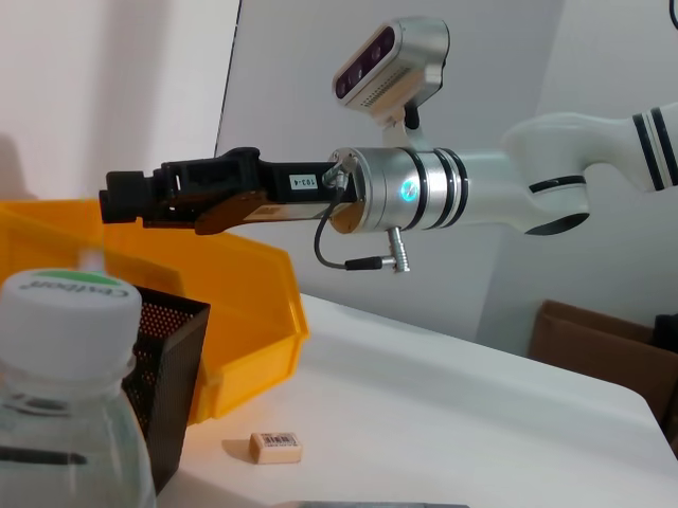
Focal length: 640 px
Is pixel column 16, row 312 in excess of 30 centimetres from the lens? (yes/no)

No

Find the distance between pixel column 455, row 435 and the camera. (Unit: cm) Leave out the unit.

53.8

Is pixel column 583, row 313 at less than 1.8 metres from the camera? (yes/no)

No

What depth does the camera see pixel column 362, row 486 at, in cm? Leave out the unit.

43.1

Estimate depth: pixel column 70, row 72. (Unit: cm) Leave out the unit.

57.8

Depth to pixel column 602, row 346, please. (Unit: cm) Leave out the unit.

233.3

